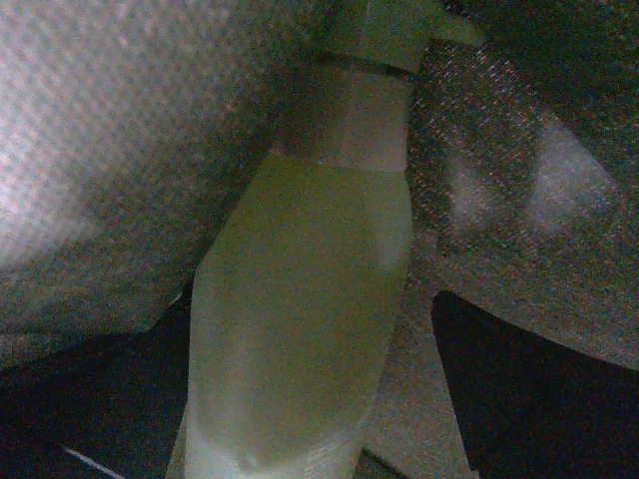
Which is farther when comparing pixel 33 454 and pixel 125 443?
pixel 125 443

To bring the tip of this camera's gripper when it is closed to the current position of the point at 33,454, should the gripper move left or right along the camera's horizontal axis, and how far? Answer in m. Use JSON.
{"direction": "left", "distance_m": 0.046}

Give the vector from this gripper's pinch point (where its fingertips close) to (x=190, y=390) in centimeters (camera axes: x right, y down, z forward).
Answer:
(-4.1, 3.0, -2.5)

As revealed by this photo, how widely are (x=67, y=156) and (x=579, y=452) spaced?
0.335 feet

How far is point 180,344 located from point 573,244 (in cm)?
13.5

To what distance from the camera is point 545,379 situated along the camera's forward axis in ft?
0.245

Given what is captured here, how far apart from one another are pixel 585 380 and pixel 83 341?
9.6cm

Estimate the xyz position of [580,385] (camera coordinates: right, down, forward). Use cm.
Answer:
(4.4, 2.4, 6.5)

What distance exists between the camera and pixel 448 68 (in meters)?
0.123

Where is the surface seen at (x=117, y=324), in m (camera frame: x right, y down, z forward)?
(-0.048, 0.019, 0.091)

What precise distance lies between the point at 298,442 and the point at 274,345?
35 mm

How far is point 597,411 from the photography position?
61mm

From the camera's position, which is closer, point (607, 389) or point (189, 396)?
point (607, 389)

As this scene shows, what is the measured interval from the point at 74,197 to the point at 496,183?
122mm

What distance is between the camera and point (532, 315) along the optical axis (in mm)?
148

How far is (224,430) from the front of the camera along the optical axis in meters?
0.119

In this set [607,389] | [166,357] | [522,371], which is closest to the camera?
[607,389]

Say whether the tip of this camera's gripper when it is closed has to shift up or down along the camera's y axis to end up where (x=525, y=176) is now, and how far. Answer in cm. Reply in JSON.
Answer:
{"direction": "up", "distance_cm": 4.0}

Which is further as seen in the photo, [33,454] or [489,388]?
[489,388]

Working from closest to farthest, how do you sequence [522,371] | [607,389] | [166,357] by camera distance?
1. [607,389]
2. [522,371]
3. [166,357]

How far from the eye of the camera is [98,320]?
87 mm

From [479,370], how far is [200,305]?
8.1cm

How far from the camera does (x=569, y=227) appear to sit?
0.130m

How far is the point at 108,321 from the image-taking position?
0.090 metres

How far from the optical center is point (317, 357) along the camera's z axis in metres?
0.113

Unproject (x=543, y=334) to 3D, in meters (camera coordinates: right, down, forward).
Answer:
(0.086, 0.036, 0.150)

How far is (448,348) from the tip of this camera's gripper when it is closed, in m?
0.052
